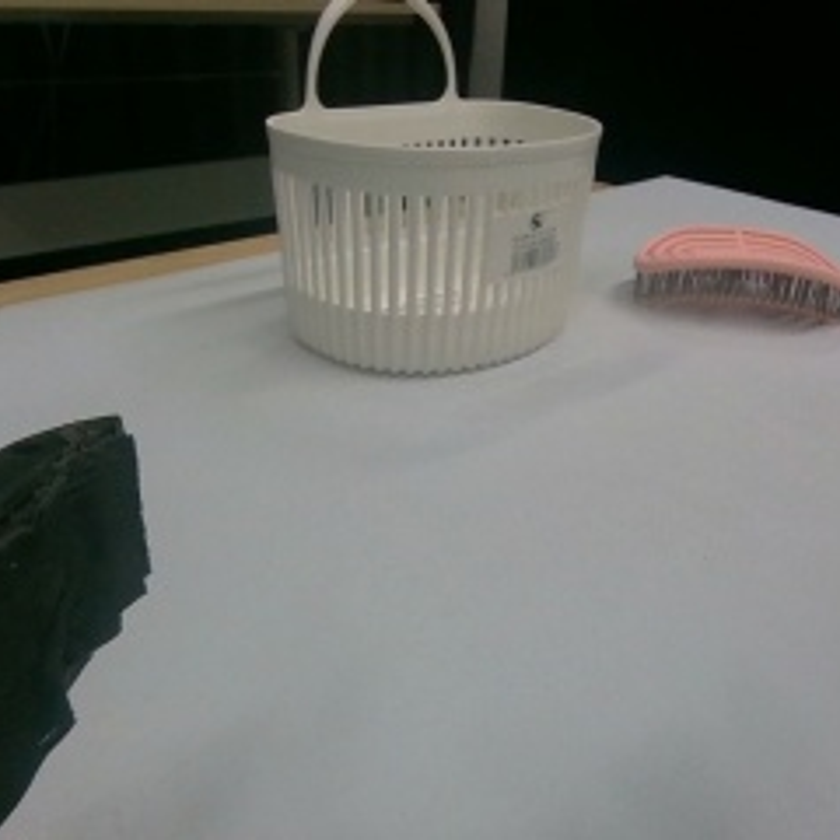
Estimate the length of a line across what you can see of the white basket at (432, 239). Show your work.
Actual span: about 13.9 cm
Opposite edges: (274, 187), (589, 187)
Apparent span = 589 - 274 = 315 px
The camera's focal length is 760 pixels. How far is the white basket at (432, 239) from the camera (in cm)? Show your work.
Distance = focal length * actual span / apparent span = 760 * 13.9 / 315 = 33.5 cm
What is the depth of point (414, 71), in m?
2.375
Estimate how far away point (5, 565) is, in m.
0.064
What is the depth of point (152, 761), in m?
0.173
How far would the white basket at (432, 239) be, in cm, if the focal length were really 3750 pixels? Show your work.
Distance = focal length * actual span / apparent span = 3750 * 13.9 / 315 = 165.5 cm
